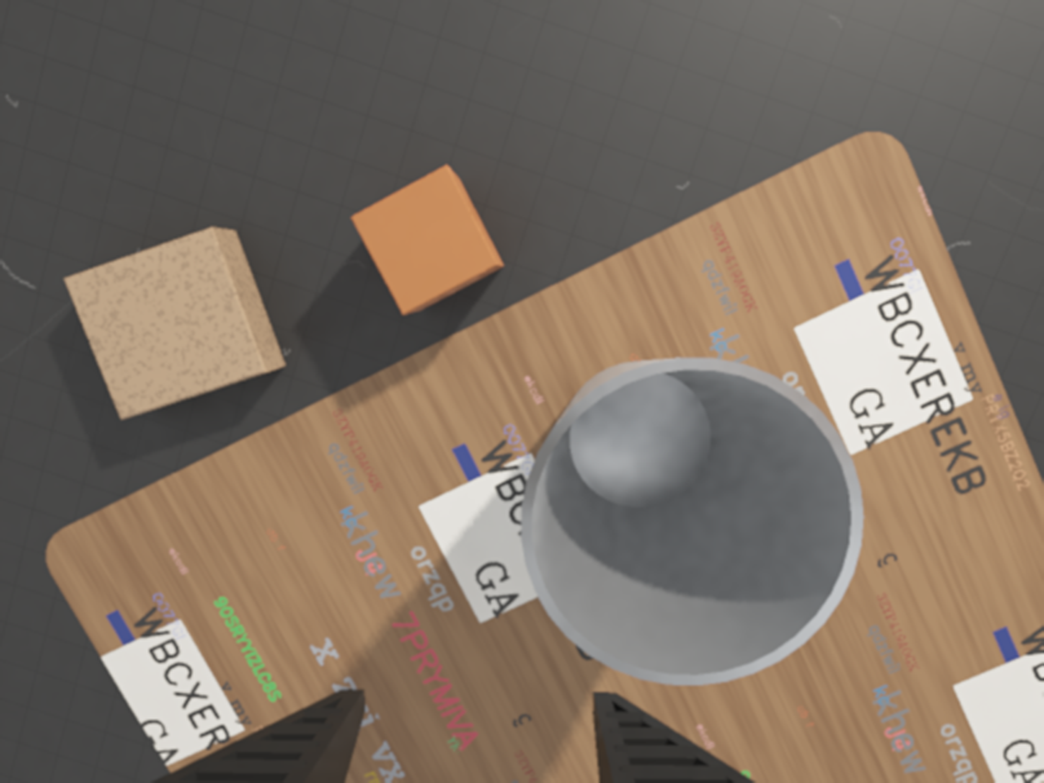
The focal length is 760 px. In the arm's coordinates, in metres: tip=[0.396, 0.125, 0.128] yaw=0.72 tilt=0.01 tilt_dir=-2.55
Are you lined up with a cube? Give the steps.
Cube: pixel (428, 240)
Where the gripper would land: (514, 470)
Gap right in the picture ≈ -0.029 m
Gap up in the picture ≈ 0.092 m
Picture right, in the arm's axes = (cos(yaw), sin(yaw)) = (cos(0.72), sin(0.72)) = (0.752, 0.659)
Picture up, in the arm's axes = (-sin(yaw), cos(yaw)) = (-0.659, 0.752)
Move = gap right × picture right + gap up × picture up = -0.029 × (0.752, 0.659) + 0.092 × (-0.659, 0.752) = (-0.082, 0.050) m
Goal = tip + move = (0.396, 0.125) + (-0.082, 0.050) = (0.314, 0.175) m
Length of the move = √((-0.082)² + 0.050²) = 0.096 m
Lined up (within 0.02 m)? 0.096 ≥ 0.02, so no
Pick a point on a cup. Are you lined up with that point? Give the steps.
Cup: pixel (690, 519)
Where the gripper would land: (514, 470)
Gap right in the picture ≈ 0.068 m
Gap up in the picture ≈ -0.012 m
Picture right, in the arm's axes = (cos(yaw), sin(yaw)) = (cos(0.72), sin(0.72)) = (0.752, 0.659)
Picture up, in the arm's axes = (-sin(yaw), cos(yaw)) = (-0.659, 0.752)
Move = gap right × picture right + gap up × picture up = 0.068 × (0.752, 0.659) + (-0.012) × (-0.659, 0.752) = (0.059, 0.036) m
Goal = tip + move = (0.396, 0.125) + (0.059, 0.036) = (0.455, 0.161) m
Length of the move = √(0.059² + 0.036²) = 0.069 m
Lined up (within 0.02 m)? 0.069 ≥ 0.02, so no
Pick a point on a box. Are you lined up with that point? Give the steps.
Box: pixel (175, 320)
Where the gripper would land: (514, 470)
Gap right in the picture ≈ -0.126 m
Gap up in the picture ≈ 0.063 m
Picture right, in the arm's axes = (cos(yaw), sin(yaw)) = (cos(0.72), sin(0.72)) = (0.752, 0.659)
Picture up, in the arm's axes = (-sin(yaw), cos(yaw)) = (-0.659, 0.752)
Move = gap right × picture right + gap up × picture up = -0.126 × (0.752, 0.659) + 0.063 × (-0.659, 0.752) = (-0.136, -0.036) m
Goal = tip + move = (0.396, 0.125) + (-0.136, -0.036) = (0.260, 0.089) m
Length of the move = √((-0.136)² + (-0.036)²) = 0.141 m
Lined up (within 0.02 m)? 0.141 ≥ 0.02, so no
